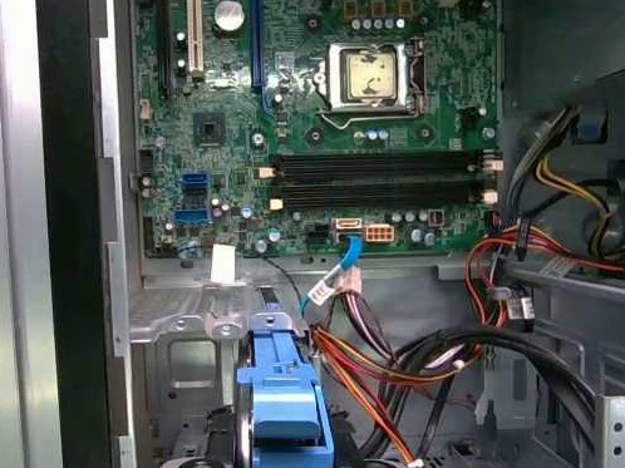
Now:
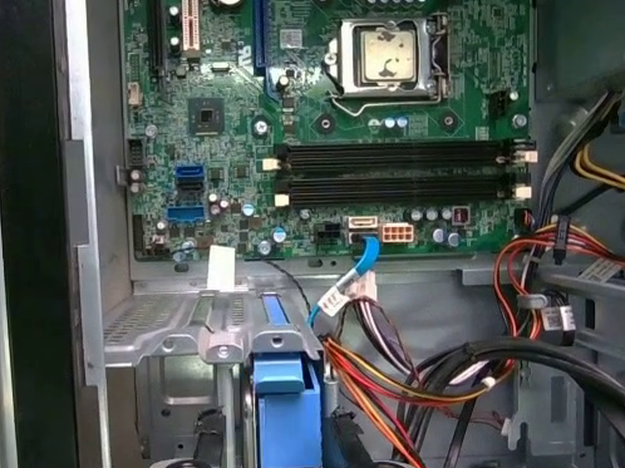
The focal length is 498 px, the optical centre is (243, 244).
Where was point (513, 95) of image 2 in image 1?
[482, 111]
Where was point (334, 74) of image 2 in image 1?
[323, 92]
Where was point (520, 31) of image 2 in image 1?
[488, 54]
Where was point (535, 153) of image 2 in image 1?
[501, 162]
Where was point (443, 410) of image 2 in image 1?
[420, 391]
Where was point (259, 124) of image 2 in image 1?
[256, 137]
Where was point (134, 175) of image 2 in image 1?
[145, 181]
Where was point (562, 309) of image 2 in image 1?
[523, 300]
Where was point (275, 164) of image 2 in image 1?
[270, 172]
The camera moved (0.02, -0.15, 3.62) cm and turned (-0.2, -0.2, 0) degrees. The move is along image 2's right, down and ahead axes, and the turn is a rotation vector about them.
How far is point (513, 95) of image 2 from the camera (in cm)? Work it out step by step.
Match in image 1: (482, 111)
Lens distortion: small
With the camera's turn undone = (482, 111) rotated by (0.2, 0.2, 0) degrees = (484, 109)
Parallax in x = 484 − 513 = -29 px
Pixels from centre = 484 − 243 = 241 px
Depth = (focal length × move right − pixels from centre × move ahead) ÷ parallax = (498 × 0.02 − 241 × 3.62) ÷ (-29) = (9.96 − 872.42) ÷ (-29) = -862.46 ÷ (-29) = 29.7 cm
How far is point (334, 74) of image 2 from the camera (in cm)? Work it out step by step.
Match in image 1: (323, 92)
Lens distortion: small
With the camera's turn undone = (323, 92) rotated by (0.2, 0.2, 0) degrees = (325, 90)
Parallax in y = 90 − 74 = 16 px
Pixels from centre = 90 − 244 = -154 px
Depth = (focal length × move down − pixels from centre × move ahead) ÷ parallax = (498 × (-0.15) − (-154) × 3.62) ÷ 16 = (-74.7 − (-557.48)) ÷ 16 = 482.78 ÷ 16 = 30.2 cm
